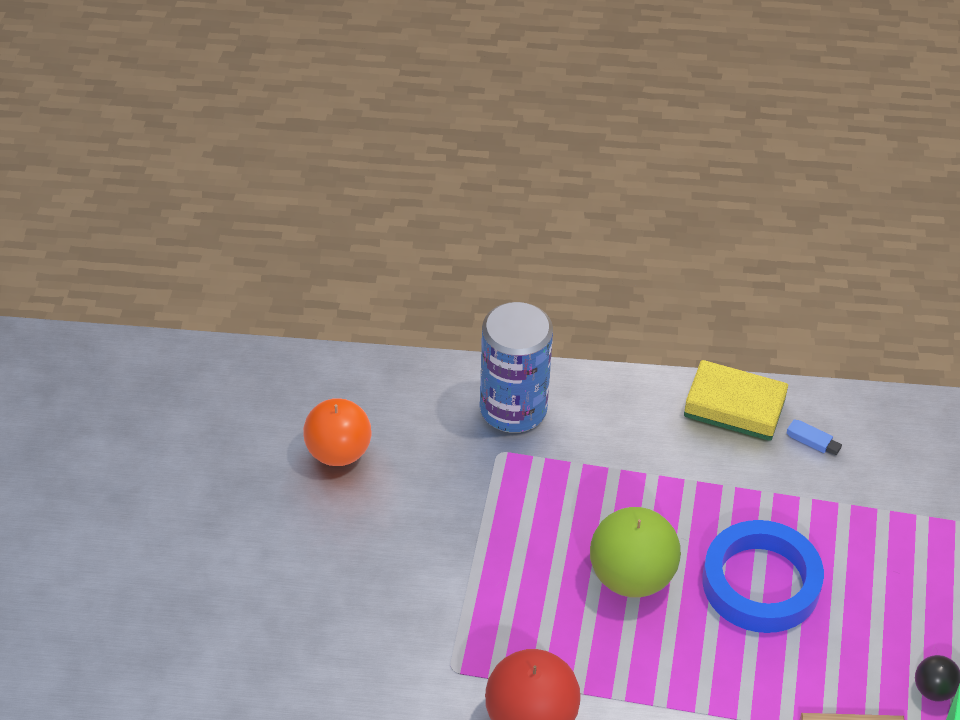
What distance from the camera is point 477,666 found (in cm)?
176.1

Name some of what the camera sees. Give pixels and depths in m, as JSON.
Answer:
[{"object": "ball", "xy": [937, 678], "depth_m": 1.720}, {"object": "plug", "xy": [813, 437], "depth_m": 1.926}]

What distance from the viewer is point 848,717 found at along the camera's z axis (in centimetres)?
170.8

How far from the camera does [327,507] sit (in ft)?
6.141

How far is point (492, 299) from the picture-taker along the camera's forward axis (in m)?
3.173

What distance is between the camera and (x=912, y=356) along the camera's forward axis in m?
3.112

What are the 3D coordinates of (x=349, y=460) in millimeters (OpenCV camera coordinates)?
(-122, 94, 1879)

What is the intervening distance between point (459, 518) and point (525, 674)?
233 millimetres

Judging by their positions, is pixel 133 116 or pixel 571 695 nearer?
pixel 571 695

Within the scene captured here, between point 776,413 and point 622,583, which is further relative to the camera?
point 776,413

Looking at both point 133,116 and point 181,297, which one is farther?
point 133,116

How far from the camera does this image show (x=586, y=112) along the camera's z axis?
3462 millimetres

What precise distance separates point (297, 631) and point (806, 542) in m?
0.467

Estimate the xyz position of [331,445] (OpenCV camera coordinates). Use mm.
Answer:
(-138, 79, 1863)

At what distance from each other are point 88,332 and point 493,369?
428mm

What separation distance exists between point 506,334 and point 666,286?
137.5cm

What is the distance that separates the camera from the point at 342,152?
11.104 ft

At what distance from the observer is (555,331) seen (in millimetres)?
3131
